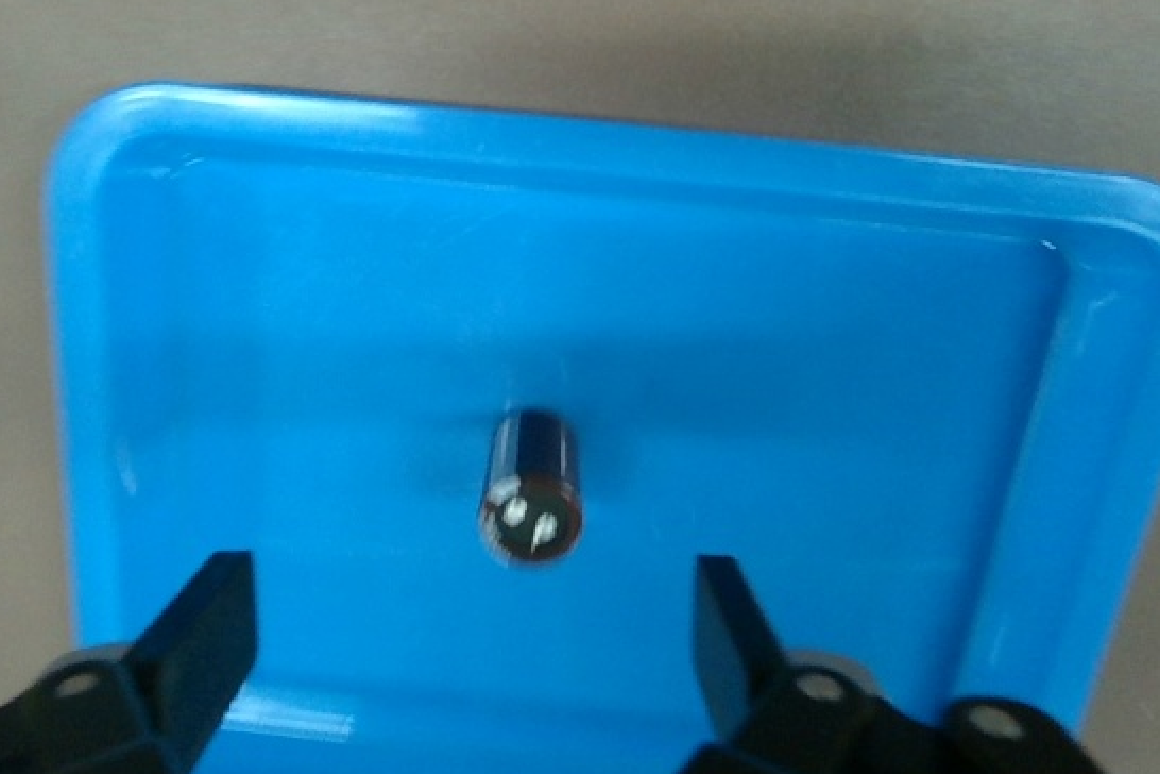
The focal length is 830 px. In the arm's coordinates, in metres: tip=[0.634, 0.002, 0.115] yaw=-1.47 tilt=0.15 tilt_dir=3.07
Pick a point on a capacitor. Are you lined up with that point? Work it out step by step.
Capacitor: at (530, 500)
Going straight down, the gripper lands at: (503, 400)
Offset right in the image ≈ 0.010 m
Offset up in the image ≈ -0.013 m
Image right, in the arm's axes = (cos(yaw), sin(yaw)) = (cos(-1.47), sin(-1.47)) = (0.101, -0.995)
Image up, in the arm's axes = (-sin(yaw), cos(yaw)) = (0.995, 0.101)
Move = offset right · image right + offset up · image up = 0.010 · (0.101, -0.995) + (-0.013) · (0.995, 0.101) = (-0.012, -0.011) m
Goal = tip + move = (0.634, 0.002) + (-0.012, -0.011) = (0.622, -0.009) m
Length of the move = √((-0.012)² + (-0.011)²) = 0.016 m
Lined up (within 0.02 m)? 0.016 < 0.02, so yes
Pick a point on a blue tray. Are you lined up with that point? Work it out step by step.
Blue tray: at (884, 377)
Going straight down, the gripper lands at: (503, 400)
Offset right in the image ≈ 0.126 m
Offset up in the image ≈ 0.007 m
Image right, in the arm's axes = (cos(yaw), sin(yaw)) = (cos(-1.47), sin(-1.47)) = (0.101, -0.995)
Image up, in the arm's axes = (-sin(yaw), cos(yaw)) = (0.995, 0.101)
Move = offset right · image right + offset up · image up = 0.126 · (0.101, -0.995) + 0.007 · (0.995, 0.101) = (0.020, -0.125) m
Goal = tip + move = (0.634, 0.002) + (0.020, -0.125) = (0.654, -0.123) m
Length of the move = √(0.020² + (-0.125)²) = 0.127 m
Lined up (within 0.02 m)? 0.127 ≥ 0.02, so no
